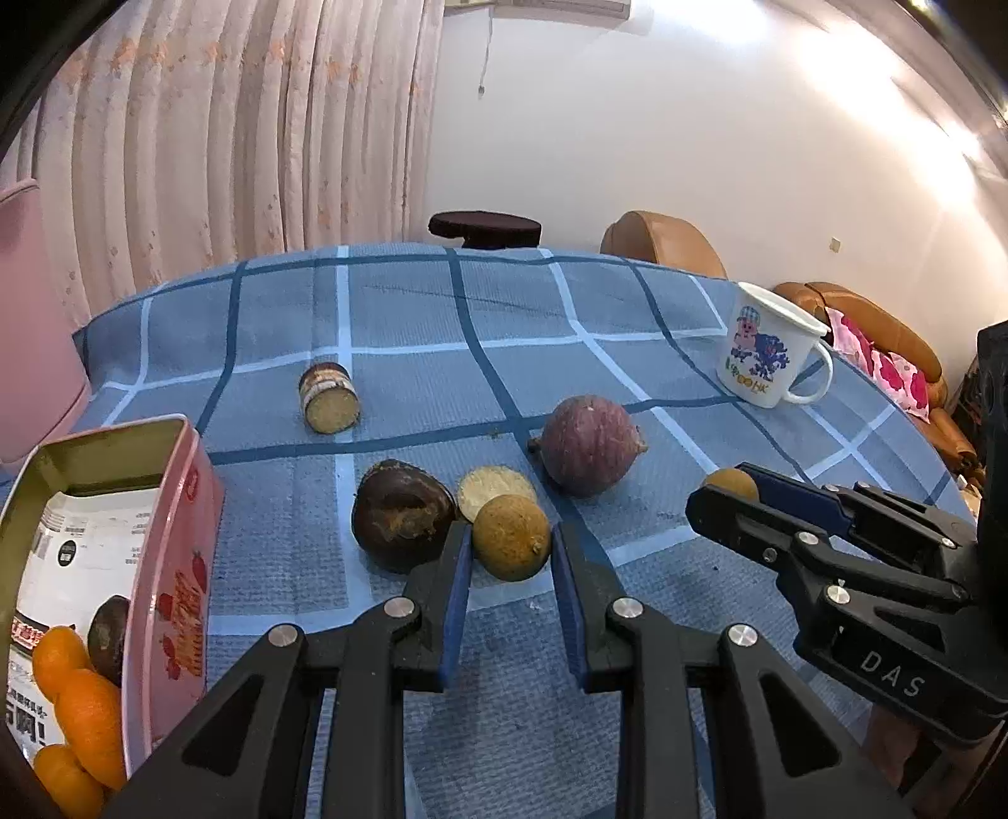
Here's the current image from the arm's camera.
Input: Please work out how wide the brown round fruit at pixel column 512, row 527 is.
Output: 0.02 metres.
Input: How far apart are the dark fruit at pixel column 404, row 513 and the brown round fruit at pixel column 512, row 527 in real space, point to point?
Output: 0.05 metres.
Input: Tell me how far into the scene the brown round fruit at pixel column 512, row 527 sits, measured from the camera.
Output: 0.11 metres.
